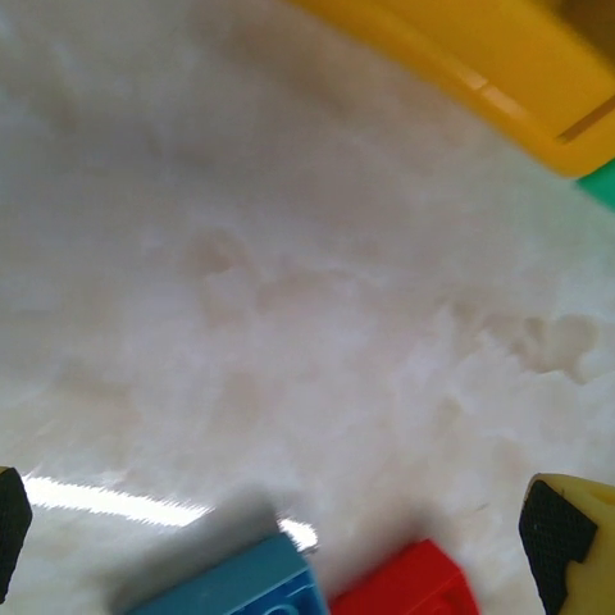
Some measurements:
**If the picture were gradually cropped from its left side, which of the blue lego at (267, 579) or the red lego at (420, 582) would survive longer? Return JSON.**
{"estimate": "the red lego"}

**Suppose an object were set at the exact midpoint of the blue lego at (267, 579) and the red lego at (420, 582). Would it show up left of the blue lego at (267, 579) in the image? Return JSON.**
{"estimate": "no"}

